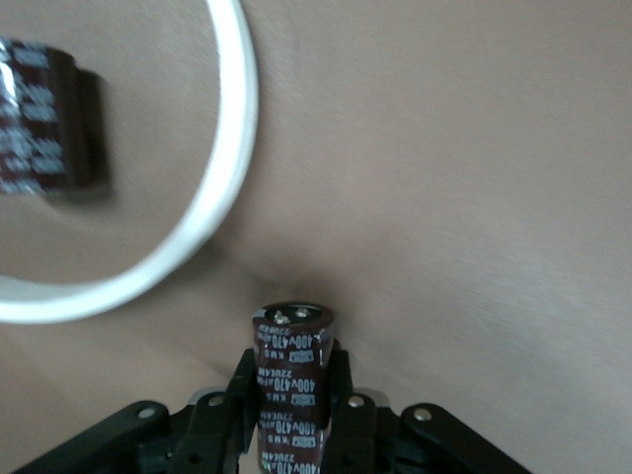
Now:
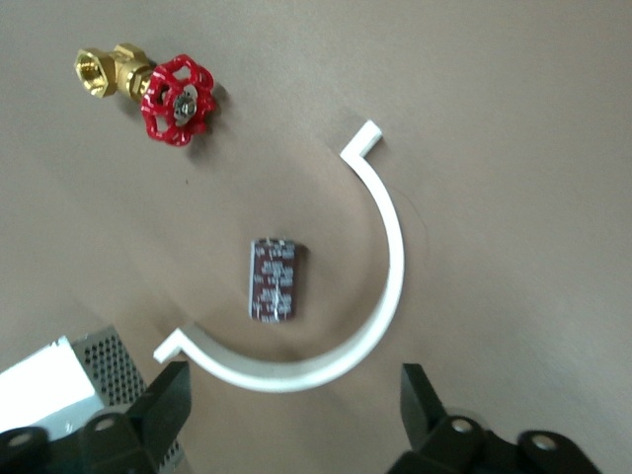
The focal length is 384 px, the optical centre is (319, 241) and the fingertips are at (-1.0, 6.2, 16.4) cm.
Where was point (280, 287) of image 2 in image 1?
[27, 122]
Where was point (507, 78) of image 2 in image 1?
out of view
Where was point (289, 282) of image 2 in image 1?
[48, 116]
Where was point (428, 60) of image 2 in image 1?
out of view
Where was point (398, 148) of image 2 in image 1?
out of view
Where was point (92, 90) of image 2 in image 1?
out of view
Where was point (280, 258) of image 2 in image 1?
[14, 64]
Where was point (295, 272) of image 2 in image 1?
[70, 107]
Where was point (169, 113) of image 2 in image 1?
out of view
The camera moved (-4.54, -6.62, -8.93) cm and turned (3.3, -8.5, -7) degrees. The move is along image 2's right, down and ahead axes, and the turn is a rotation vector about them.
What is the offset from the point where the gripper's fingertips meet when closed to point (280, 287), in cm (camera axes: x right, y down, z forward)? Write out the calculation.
Match in image 1: (27, 122)
Lens distortion: small
With the camera's turn undone = (27, 122) rotated by (-3.3, 8.5, 7) degrees = (125, 128)
Parallax in y = 128 - 287 = -159 px
Pixels from centre = 128 - 241 = -113 px
Depth = (focal length * move down - pixels from centre * move ahead) / parallax = (384 * (-6.62) - (-113) * (-8.93)) / (-159) = (-2542.08 - 1009.09) / (-159) = -3551.17 / (-159) = 22.3 cm
Right of the camera = (x - centre x) * depth / focal length = (280 - 319) * 22.3 / 384 = -2.3 cm
Down from the camera = (y - centre y) * depth / focal length = (287 - 241) * 22.3 / 384 = 2.7 cm
Offset = (right, down, depth) - fingertips = (-2.3, 2.7, 22.3) - (-1.0, 6.2, 16.4) = (-1.3, -3.5, 5.9) cm
Between the fingers? no
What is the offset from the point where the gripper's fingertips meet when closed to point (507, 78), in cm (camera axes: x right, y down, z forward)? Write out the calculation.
Match in image 1: out of view, so can't triangulate
Depth by eye: about 21.6 cm
Right of the camera: about 10.7 cm
Down from the camera: about -9.3 cm
Offset = (right, down, depth) - fingertips = (10.7, -9.3, 21.6) - (-1.0, 6.2, 16.4) = (11.7, -15.5, 5.2) cm
Between the fingers? no
